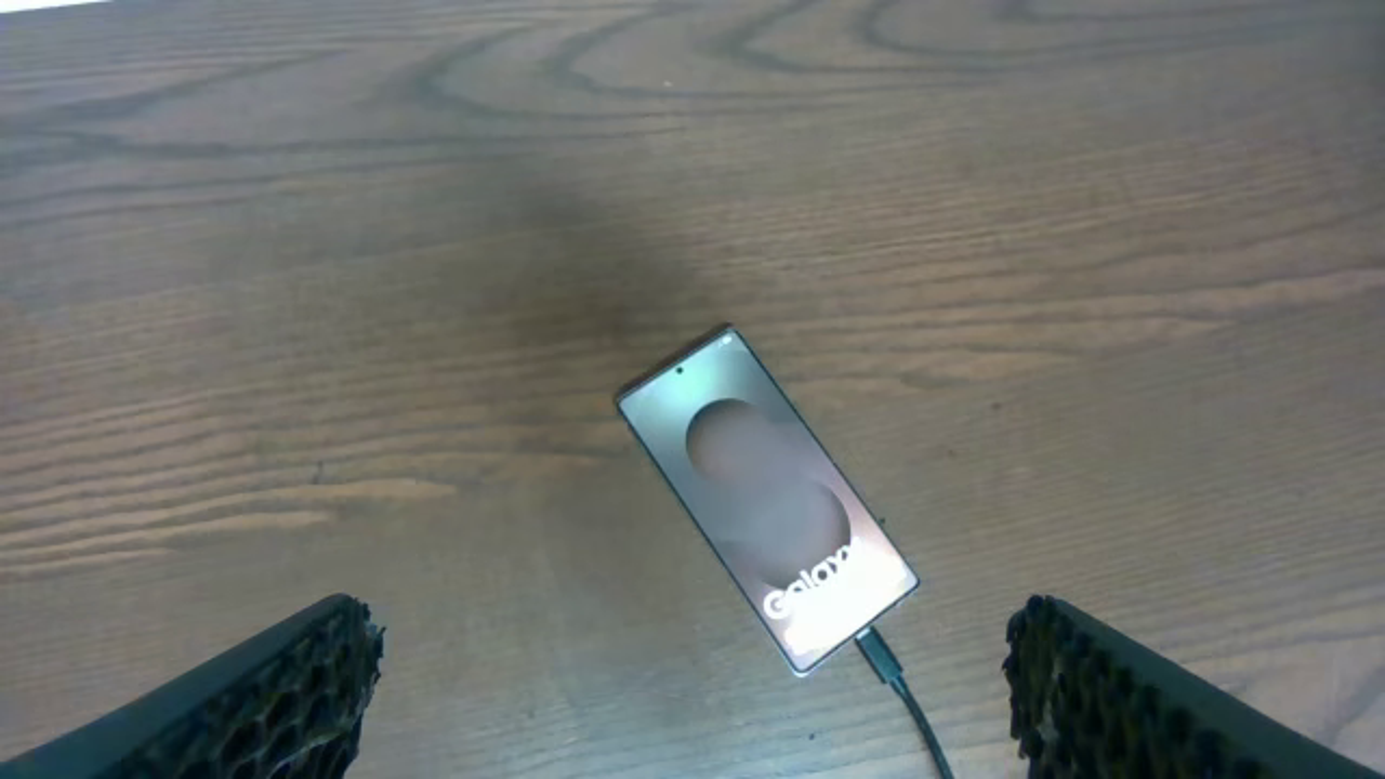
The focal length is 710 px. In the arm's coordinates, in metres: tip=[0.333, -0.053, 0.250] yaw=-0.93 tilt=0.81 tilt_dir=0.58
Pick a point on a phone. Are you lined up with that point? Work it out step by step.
Phone: pixel (814, 563)
Where the gripper would land if lowered straight down: (660, 642)
Gap right in the picture ≈ 0.075 m
Gap up in the picture ≈ 0.037 m
Picture right, in the arm's axes = (cos(yaw), sin(yaw)) = (cos(-0.93), sin(-0.93)) = (0.598, -0.802)
Picture up, in the arm's axes = (-sin(yaw), cos(yaw)) = (0.802, 0.598)
Move = gap right · picture right + gap up · picture up = 0.075 · (0.598, -0.802) + 0.037 · (0.802, 0.598) = (0.075, -0.038) m
New position = tip + move = (0.333, -0.053) + (0.075, -0.038) = (0.408, -0.091) m
Distance to move = √(0.075² + (-0.038)²) = 0.084 m
Lined up (within 0.02 m)? 0.084 ≥ 0.02, so no
